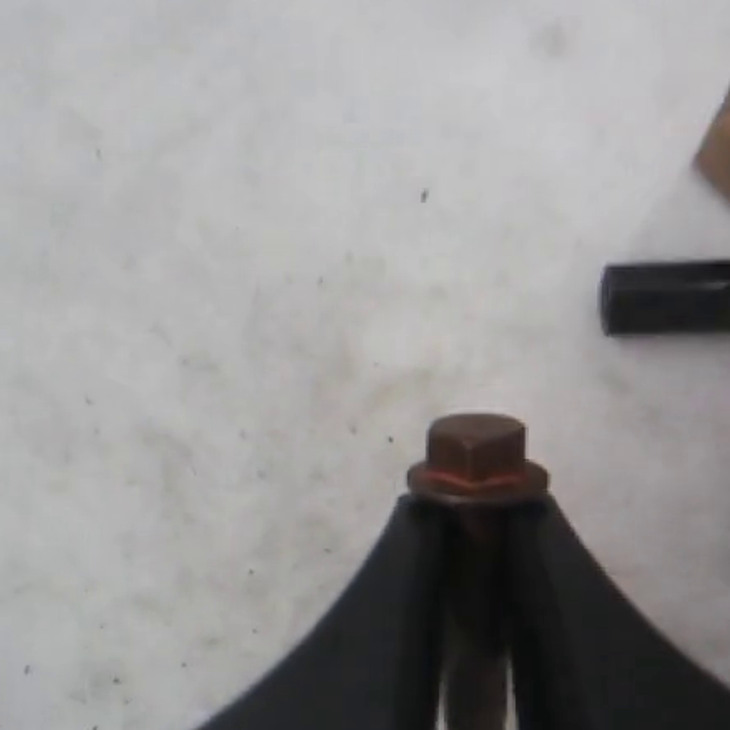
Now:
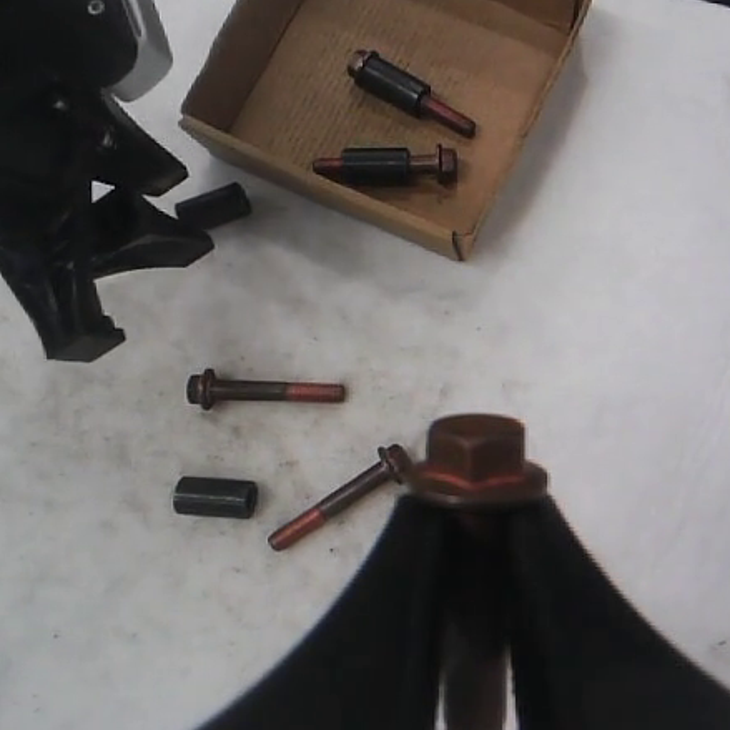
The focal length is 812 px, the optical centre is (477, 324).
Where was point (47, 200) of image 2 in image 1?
moved
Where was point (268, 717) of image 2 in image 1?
on the gripper
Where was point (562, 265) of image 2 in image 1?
out of view
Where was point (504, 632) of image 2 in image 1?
on the gripper
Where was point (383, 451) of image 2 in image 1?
out of view
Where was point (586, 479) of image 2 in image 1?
out of view
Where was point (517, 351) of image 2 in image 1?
out of view
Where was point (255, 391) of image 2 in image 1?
hidden
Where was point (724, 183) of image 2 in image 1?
out of view
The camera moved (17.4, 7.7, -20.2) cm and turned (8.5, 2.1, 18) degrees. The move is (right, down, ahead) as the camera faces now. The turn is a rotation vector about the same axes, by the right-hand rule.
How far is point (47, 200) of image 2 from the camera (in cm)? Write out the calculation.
Match in image 1: it moved, so can't triangulate
Depth by eye ~ 28.5 cm
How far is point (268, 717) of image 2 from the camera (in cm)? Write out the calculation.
Match in image 1: it moves with the camera, so can't triangulate
Depth by eye ~ 6.5 cm
